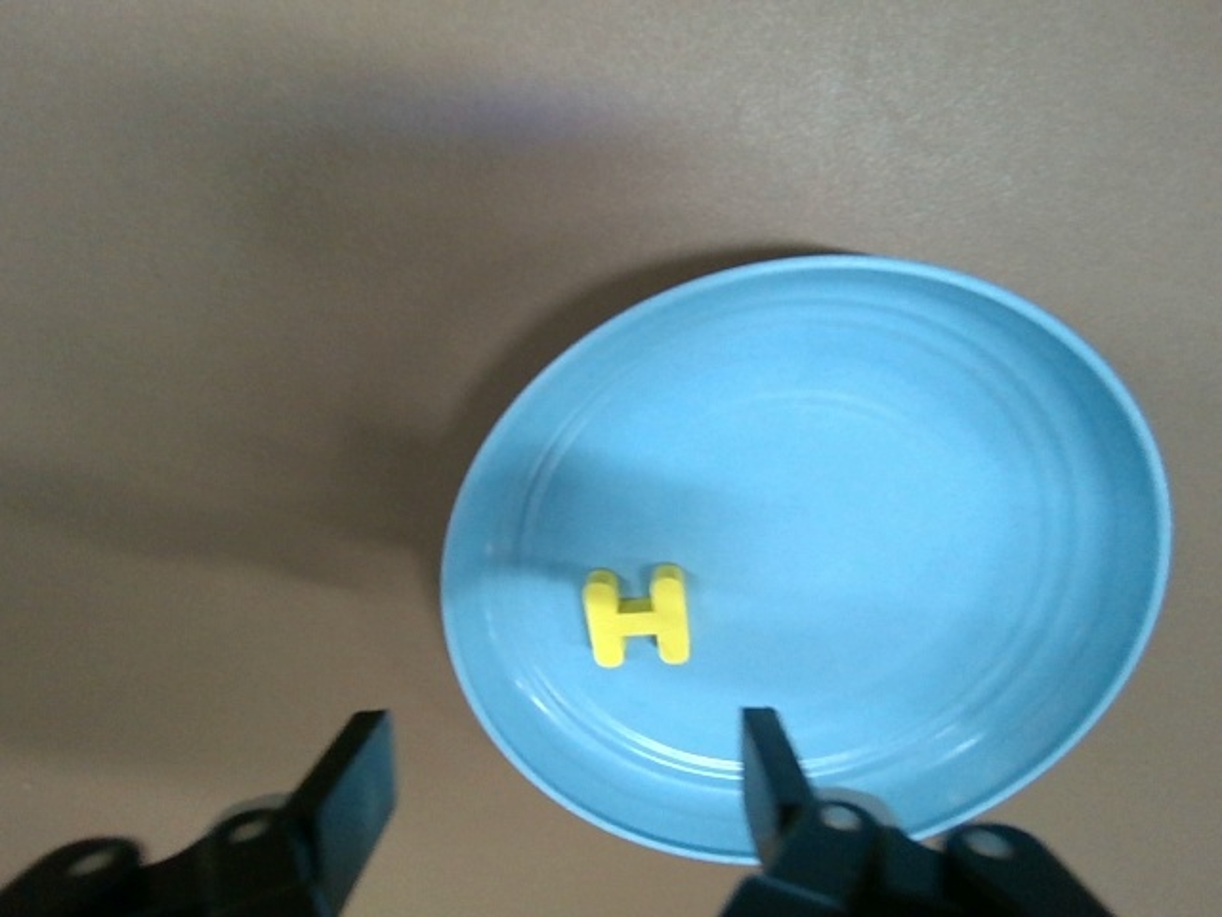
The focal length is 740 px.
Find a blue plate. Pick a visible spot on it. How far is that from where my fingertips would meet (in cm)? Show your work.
Where the fingertips would meet: pixel (566, 730), depth: about 16.4 cm
Blue plate: pixel (902, 486), depth: about 20.9 cm
Forward = object depth - fingertip depth = 20.9 - 16.4 = 4.5 cm
Right of the fingertips: about 9.2 cm
Down from the fingertips: about -5.3 cm
Distance = sqrt(forward^2 + right^2 + down^2) = sqrt(4.5^2 + 9.2^2 + (-5.3)^2) = 11.5 cm
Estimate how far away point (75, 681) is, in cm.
24.7
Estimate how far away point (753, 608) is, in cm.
22.7
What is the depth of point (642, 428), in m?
0.202
